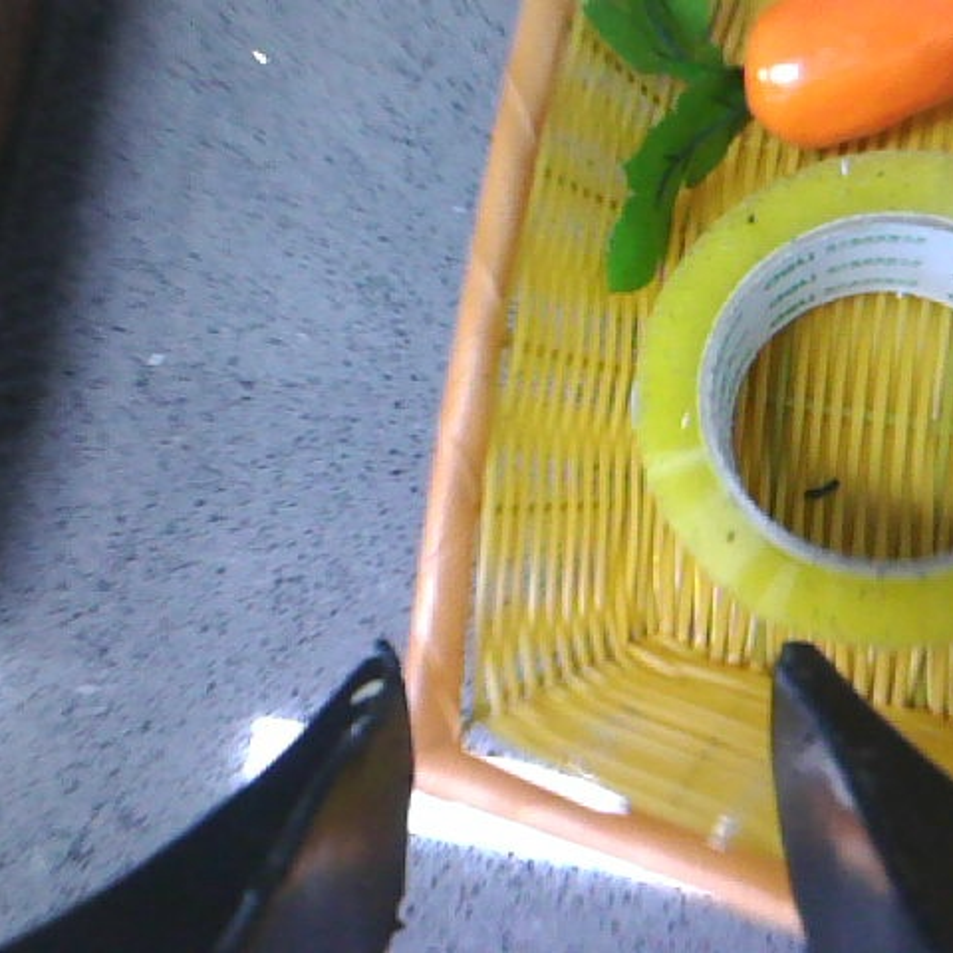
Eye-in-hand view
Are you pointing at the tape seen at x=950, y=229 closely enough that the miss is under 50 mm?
No
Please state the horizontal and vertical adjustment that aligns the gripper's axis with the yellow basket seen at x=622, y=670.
Right by 13 mm, down by 69 mm
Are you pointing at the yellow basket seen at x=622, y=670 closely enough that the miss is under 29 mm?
No
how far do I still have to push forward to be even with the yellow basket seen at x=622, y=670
Around 116 mm
